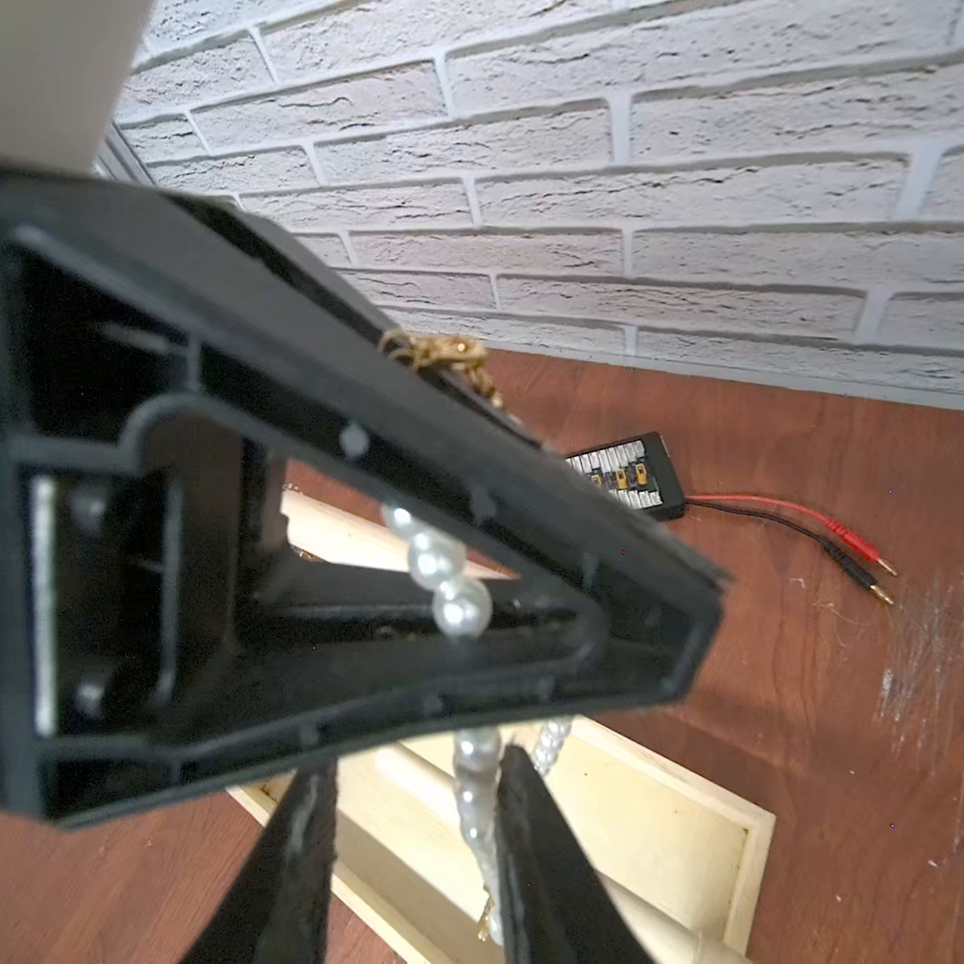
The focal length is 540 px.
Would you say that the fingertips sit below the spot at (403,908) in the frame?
No
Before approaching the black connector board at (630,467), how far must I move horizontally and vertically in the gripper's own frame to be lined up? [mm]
Right 163 millimetres, down 97 millimetres
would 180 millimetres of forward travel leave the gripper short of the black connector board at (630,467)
Yes
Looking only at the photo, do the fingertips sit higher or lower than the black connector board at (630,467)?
Lower
